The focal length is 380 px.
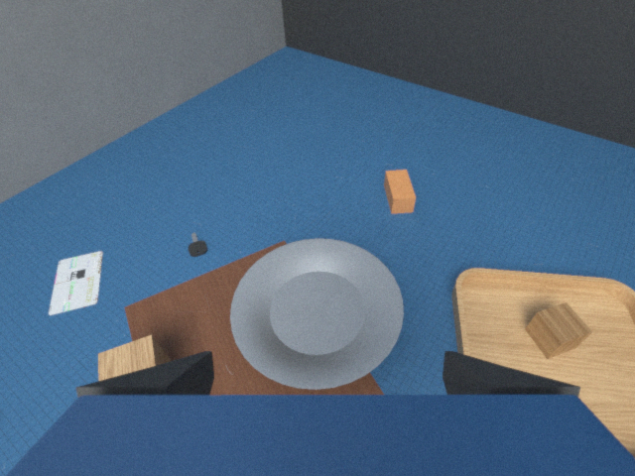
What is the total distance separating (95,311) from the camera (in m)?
0.460

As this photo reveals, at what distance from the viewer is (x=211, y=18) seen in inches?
29.49

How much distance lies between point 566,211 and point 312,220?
1.188 ft

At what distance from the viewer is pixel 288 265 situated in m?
0.479

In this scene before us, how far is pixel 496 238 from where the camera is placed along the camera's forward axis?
0.508 meters

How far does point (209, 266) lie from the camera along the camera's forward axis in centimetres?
49.8

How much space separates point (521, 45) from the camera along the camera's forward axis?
63.3 cm

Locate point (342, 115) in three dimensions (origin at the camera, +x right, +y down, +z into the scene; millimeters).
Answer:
(49, -232, 725)

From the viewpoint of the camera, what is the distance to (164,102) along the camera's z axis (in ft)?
2.445

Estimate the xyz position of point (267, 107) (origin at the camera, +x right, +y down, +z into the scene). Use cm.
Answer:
(-9.7, -25.5, 75.5)

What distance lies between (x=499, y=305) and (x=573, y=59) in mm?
447

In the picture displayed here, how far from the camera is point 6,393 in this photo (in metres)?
0.401

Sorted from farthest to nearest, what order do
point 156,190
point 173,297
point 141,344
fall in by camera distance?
point 156,190, point 173,297, point 141,344

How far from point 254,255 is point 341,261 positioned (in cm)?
11.6

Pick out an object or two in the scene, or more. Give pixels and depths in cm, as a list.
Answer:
- card (76,283): 48.9 cm
- plate (317,313): 43.8 cm
- tray (601,364): 38.6 cm
- key (196,247): 51.6 cm
- block (558,330): 37.4 cm

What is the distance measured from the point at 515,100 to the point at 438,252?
1.294ft

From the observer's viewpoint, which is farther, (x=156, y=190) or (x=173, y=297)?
(x=156, y=190)
